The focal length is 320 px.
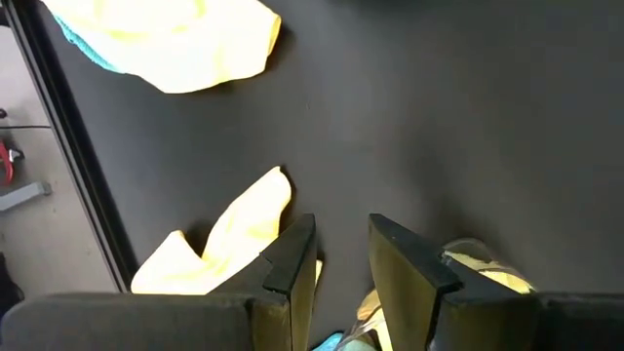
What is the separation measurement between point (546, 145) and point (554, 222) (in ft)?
0.23

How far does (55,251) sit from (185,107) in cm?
192.2

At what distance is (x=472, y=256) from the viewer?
0.30 meters

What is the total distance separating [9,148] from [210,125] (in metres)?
2.02

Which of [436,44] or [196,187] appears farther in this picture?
[196,187]

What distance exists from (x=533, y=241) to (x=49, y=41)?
0.63 m

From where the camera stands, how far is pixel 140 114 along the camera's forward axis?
1.308 ft

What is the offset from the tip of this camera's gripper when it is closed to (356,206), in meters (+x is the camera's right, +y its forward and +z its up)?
(0.034, 0.222, -0.009)

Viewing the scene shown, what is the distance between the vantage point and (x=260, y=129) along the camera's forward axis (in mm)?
352

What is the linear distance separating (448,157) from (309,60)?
0.555 feet

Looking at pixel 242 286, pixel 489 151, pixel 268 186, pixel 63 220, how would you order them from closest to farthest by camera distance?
pixel 242 286 → pixel 489 151 → pixel 268 186 → pixel 63 220

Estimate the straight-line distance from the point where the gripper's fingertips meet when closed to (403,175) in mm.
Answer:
219

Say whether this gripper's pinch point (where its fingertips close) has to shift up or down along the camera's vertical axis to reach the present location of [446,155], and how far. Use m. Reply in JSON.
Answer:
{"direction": "up", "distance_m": 0.041}

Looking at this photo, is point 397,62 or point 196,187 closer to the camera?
point 397,62

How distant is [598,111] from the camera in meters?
0.26

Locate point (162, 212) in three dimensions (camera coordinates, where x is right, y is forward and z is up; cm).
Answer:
(-19.8, 40.8, -4.3)

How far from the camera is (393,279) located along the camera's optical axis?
0.275ft

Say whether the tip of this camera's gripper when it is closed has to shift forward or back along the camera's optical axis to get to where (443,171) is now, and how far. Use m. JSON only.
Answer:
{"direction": "forward", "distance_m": 0.192}

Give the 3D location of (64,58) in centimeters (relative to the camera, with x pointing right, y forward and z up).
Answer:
(-33.9, 42.3, 16.4)

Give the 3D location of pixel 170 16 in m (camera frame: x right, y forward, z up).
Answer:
(-0.144, 0.311, 0.162)

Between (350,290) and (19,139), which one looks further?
(19,139)

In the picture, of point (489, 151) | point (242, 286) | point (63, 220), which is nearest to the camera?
point (242, 286)

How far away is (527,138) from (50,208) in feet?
7.09

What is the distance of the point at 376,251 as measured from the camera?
9.5cm

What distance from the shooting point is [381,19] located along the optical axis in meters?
0.30

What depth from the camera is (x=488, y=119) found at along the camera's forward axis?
0.28 m

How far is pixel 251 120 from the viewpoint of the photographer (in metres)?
0.35
